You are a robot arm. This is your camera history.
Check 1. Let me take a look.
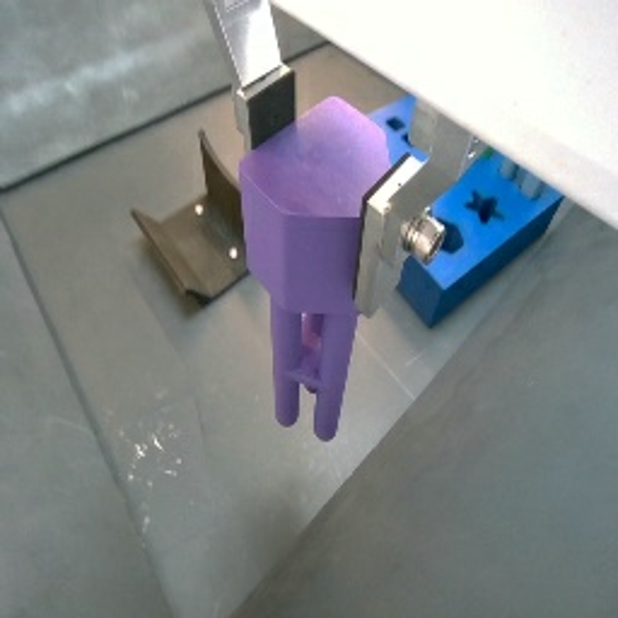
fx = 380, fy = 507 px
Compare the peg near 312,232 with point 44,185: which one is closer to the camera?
The peg near 312,232.
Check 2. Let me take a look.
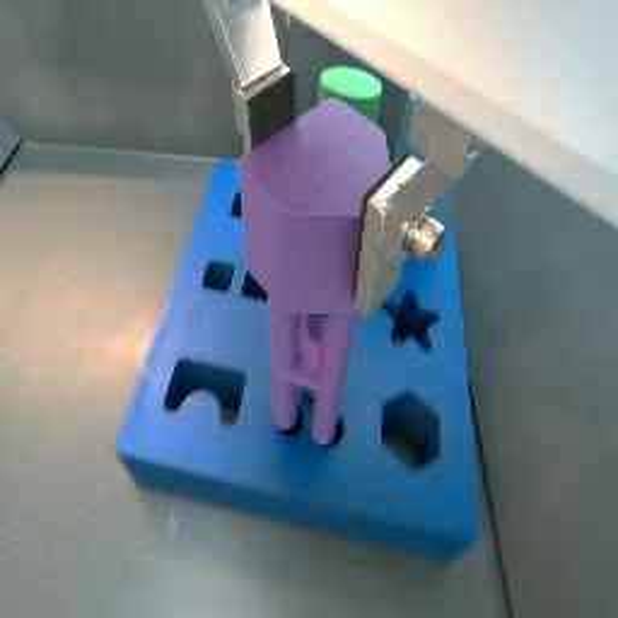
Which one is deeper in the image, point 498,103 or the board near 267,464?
The board near 267,464.
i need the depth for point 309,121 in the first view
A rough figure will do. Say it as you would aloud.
Fifteen centimetres.
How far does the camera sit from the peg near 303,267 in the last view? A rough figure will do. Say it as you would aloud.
Fourteen centimetres.
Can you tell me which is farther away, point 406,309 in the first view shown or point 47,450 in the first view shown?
Point 406,309 in the first view shown.
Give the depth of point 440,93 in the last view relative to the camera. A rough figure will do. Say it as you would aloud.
Eight centimetres.
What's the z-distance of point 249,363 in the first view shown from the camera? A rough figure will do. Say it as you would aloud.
Thirty-eight centimetres.
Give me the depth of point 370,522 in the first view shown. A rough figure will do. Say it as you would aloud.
Twenty-seven centimetres.
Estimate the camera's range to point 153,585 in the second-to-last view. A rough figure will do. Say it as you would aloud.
Twenty-eight centimetres.
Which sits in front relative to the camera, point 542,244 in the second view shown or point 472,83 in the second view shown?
Point 472,83 in the second view shown.
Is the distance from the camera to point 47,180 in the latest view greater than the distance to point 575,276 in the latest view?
Yes.
